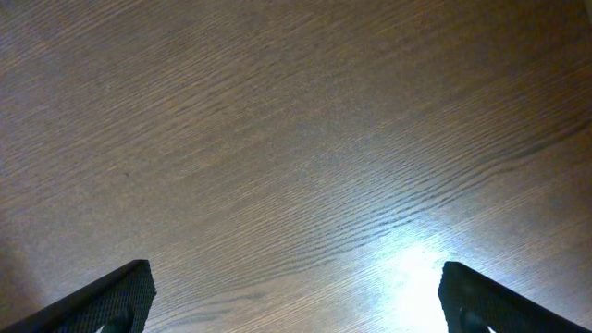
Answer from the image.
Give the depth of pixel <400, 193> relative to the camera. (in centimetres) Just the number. 27.9
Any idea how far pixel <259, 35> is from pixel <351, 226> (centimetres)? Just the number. 18.7
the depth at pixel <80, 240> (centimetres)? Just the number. 26.8
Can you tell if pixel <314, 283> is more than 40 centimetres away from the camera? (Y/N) N
